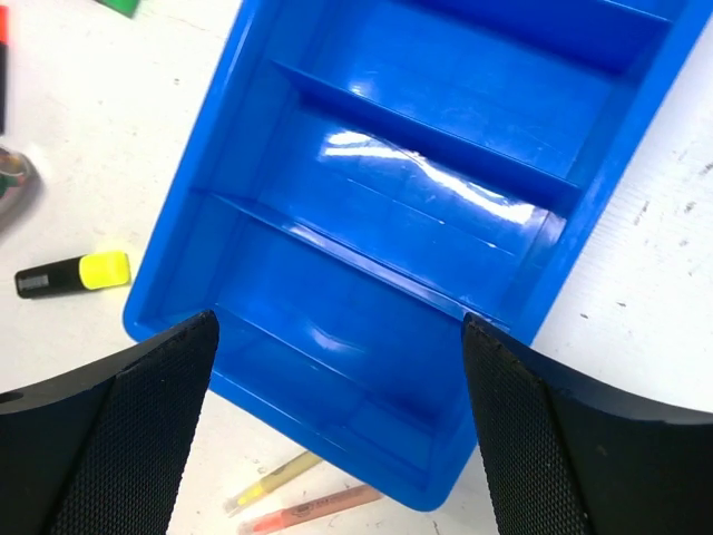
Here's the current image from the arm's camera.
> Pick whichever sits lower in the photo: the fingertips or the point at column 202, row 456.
In the photo, the point at column 202, row 456 appears lower than the fingertips.
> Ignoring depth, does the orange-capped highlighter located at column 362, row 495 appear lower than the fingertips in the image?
Yes.
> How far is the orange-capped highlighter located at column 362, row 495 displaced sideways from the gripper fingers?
Looks like 0.010 metres to the right.
